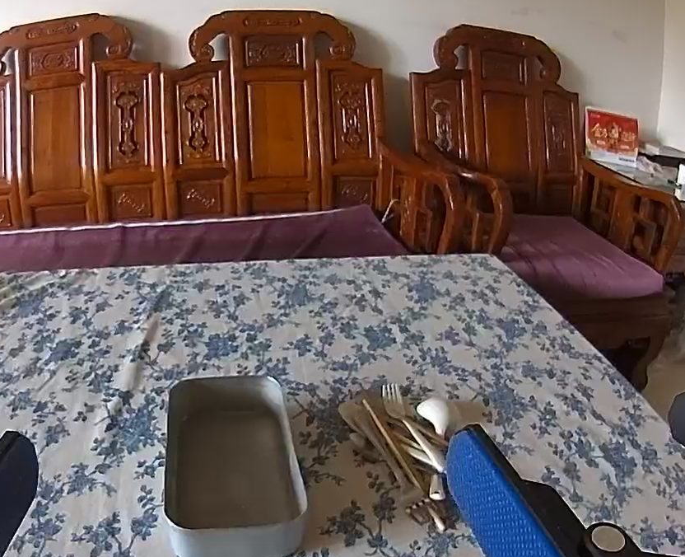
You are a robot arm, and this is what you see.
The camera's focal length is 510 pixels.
Need to know if the surface at (304, 227) is further from the camera than the surface at (381, 452). Write 1 for yes and 0 for no.
Answer: 1
Seen from the camera, which is farther off, the surface at (656, 388) or the surface at (541, 353)?
Answer: The surface at (656, 388).
So which is further, the surface at (129, 451) or the surface at (381, 149)?
Answer: The surface at (381, 149).
For the log: distance between the surface at (75, 418) and the surface at (381, 452)? Measure in m.
Answer: ~0.354 meters.
I need the actual distance from the surface at (129, 451) to the surface at (541, 353), not the on-screen one. Measure in m.
Answer: ~0.590 meters.
